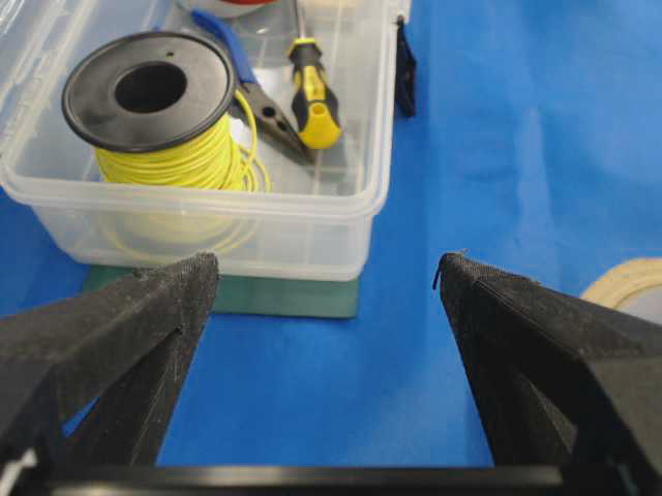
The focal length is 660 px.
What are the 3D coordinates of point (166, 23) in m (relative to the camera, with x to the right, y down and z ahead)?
(-0.111, -0.160, 0.474)

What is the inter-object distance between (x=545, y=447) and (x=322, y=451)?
193 mm

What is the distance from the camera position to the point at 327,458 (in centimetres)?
30.0

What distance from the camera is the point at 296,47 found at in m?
0.428

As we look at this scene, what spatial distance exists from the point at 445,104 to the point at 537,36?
100 millimetres

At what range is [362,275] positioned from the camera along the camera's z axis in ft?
1.167

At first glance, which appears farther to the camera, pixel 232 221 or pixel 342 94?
pixel 342 94

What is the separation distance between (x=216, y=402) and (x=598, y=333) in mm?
241

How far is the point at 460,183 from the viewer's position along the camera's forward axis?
15.41 inches

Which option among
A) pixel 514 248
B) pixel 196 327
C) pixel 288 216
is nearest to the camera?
pixel 196 327

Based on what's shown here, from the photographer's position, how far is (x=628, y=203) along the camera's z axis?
381 millimetres

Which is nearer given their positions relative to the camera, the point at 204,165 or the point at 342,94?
the point at 204,165

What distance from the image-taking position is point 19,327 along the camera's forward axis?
0.104 metres

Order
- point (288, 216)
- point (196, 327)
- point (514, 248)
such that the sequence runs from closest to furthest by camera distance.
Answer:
point (196, 327)
point (288, 216)
point (514, 248)

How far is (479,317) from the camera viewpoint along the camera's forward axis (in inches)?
5.31

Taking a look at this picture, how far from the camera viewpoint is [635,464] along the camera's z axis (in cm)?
8.3

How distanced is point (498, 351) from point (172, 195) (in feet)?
0.635

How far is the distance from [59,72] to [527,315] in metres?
0.304

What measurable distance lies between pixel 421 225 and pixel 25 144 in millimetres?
211

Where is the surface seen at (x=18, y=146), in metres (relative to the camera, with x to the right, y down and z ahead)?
(-0.141, -0.046, 0.308)

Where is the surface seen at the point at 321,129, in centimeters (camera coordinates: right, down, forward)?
(0.1, -6.7, 38.4)

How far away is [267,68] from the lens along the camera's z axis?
447 millimetres

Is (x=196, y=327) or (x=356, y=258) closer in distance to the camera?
(x=196, y=327)
